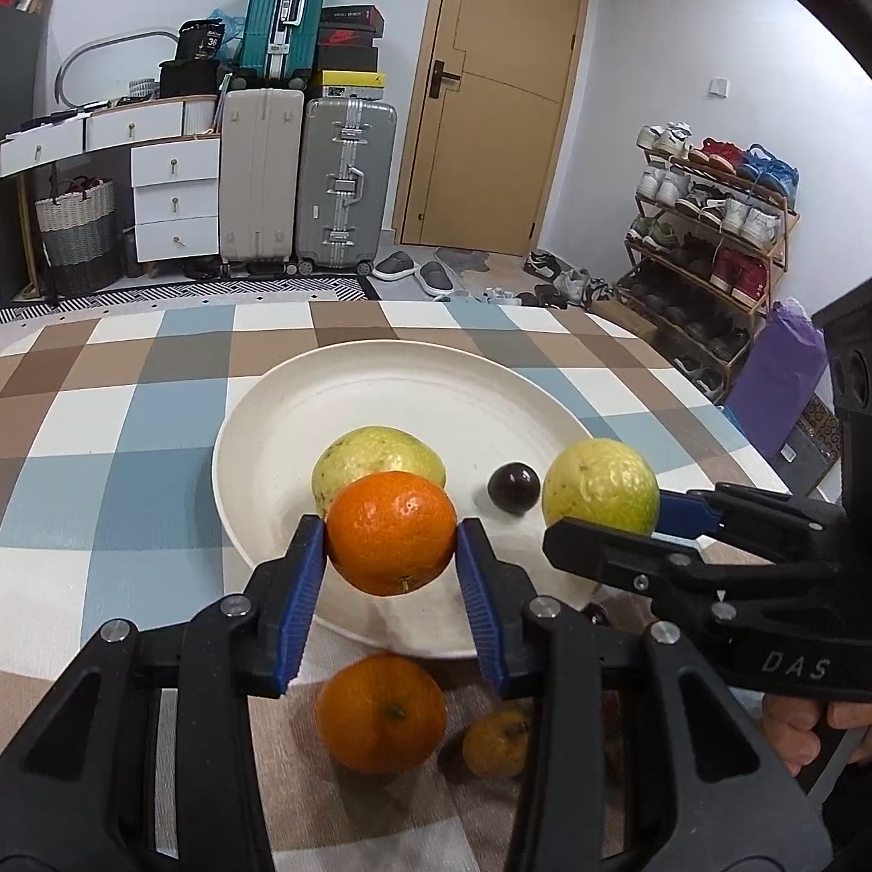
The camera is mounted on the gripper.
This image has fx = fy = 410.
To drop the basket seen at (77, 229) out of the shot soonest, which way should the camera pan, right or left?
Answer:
right
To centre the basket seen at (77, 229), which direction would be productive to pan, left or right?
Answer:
left
